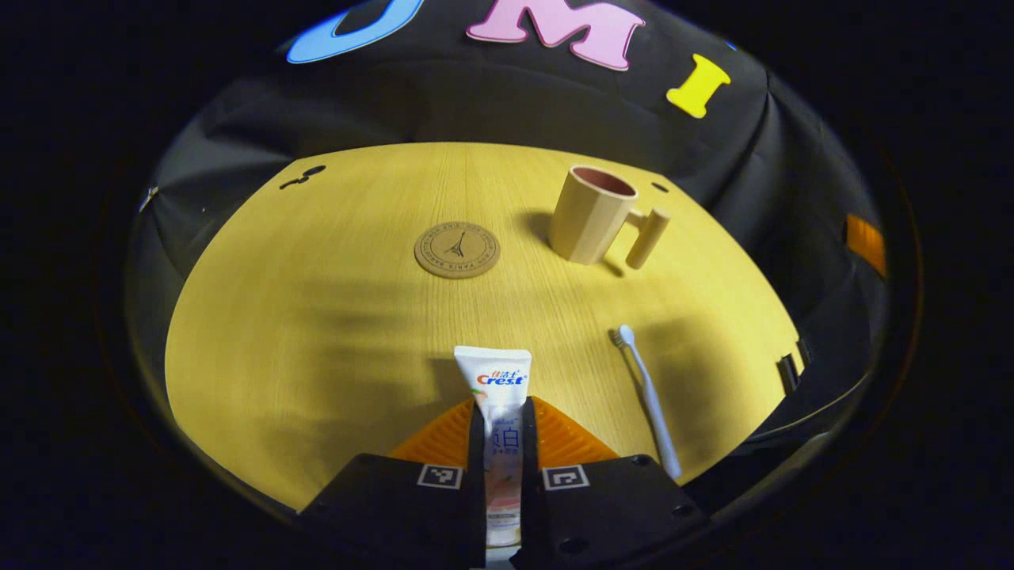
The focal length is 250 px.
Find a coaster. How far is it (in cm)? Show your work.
Location: (455, 246)
Endpoints: (414, 250), (499, 250)
Size in the image = 499 - 414 = 85 px
Real size ≈ 9.1 cm
Distance from the camera = focal length × real size / size in the image = 250 × 9.1 / 85 = 26.8 cm
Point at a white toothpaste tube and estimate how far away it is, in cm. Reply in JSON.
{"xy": [494, 369], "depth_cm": 12.6}
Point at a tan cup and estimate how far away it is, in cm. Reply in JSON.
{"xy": [596, 200], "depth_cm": 20.9}
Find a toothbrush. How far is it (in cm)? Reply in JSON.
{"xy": [621, 335], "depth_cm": 21.3}
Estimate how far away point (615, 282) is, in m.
0.27
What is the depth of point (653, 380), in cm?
19.8
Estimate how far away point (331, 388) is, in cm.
14.6
